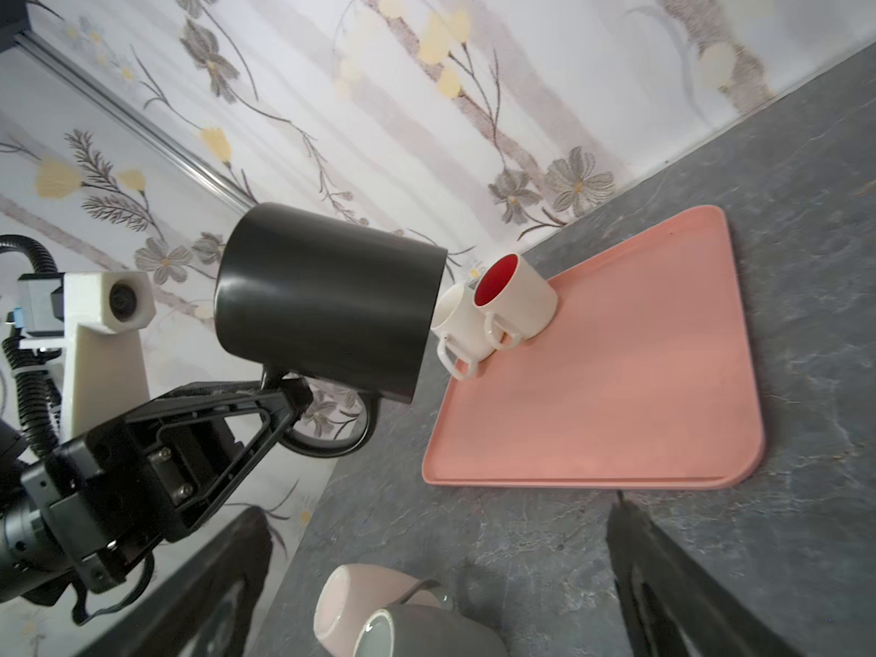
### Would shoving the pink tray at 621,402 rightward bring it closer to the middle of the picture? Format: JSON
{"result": "no"}

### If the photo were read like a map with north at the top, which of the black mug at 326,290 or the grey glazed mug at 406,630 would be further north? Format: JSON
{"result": "the black mug"}

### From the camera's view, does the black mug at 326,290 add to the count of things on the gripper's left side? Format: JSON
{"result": "yes"}

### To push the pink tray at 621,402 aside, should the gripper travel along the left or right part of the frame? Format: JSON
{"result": "right"}

